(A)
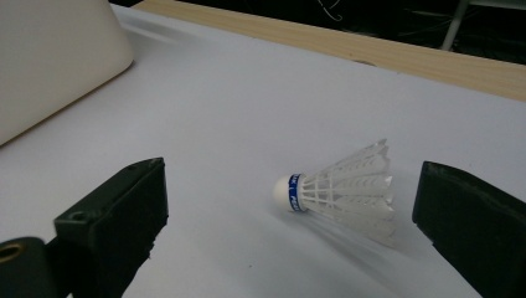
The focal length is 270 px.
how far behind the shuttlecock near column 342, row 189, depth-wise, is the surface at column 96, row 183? ~8.7cm
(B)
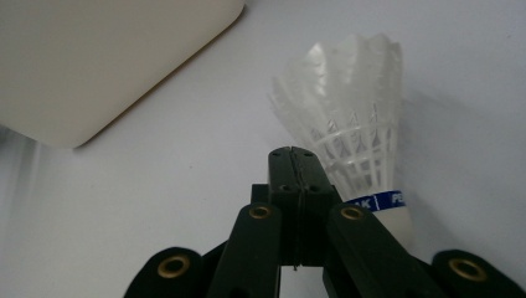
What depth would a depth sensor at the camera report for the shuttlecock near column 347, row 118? ~12.0cm
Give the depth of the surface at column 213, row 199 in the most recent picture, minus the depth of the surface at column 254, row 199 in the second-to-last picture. -4.7cm
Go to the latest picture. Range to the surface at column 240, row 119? ~18.9cm
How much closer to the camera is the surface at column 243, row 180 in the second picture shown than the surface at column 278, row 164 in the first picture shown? 6.8cm
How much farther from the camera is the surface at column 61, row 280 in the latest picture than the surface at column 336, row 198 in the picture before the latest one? 2.5cm
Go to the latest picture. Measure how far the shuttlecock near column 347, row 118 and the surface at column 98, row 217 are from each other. ~19.3cm
